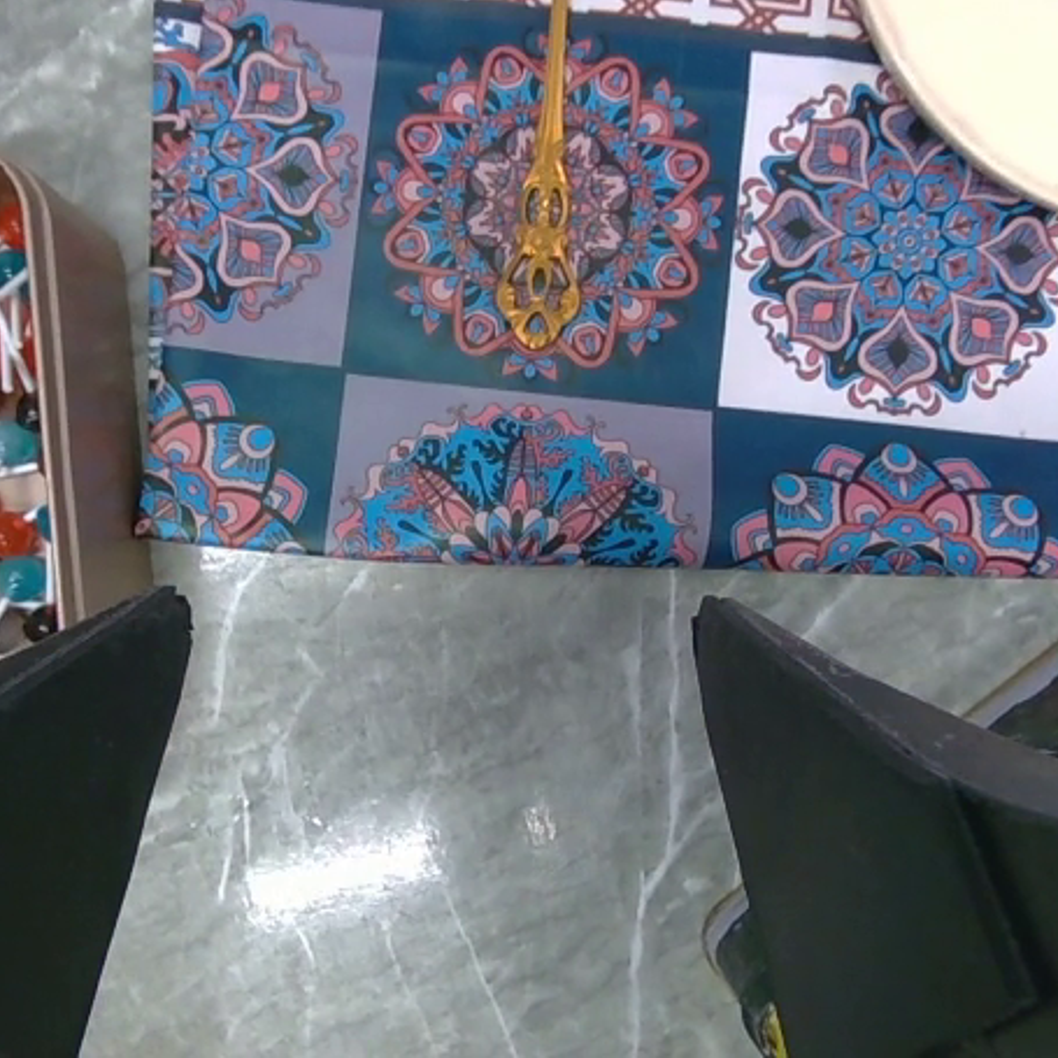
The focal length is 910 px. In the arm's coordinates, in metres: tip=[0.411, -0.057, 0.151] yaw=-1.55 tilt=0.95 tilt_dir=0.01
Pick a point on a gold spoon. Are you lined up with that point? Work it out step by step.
Gold spoon: pixel (538, 296)
Spot straight below the gripper: (455, 591)
Error right in the picture ≈ 0.025 m
Error up in the picture ≈ 0.092 m
Picture right, in the arm's axes = (cos(yaw), sin(yaw)) = (cos(-1.55), sin(-1.55)) = (0.021, -1.000)
Picture up, in the arm's axes = (-sin(yaw), cos(yaw)) = (1.000, 0.021)
Move = error right * picture right + error up * picture up = 0.025 * (0.021, -1.000) + 0.092 * (1.000, 0.021) = (0.093, -0.023) m
Goal = tip + move = (0.411, -0.057) + (0.093, -0.023) = (0.504, -0.080) m
Distance to move = sqrt(0.093^2 + (-0.023)^2) = 0.096 m
Lined up (within 0.02 m)? 0.096 >= 0.02, so no
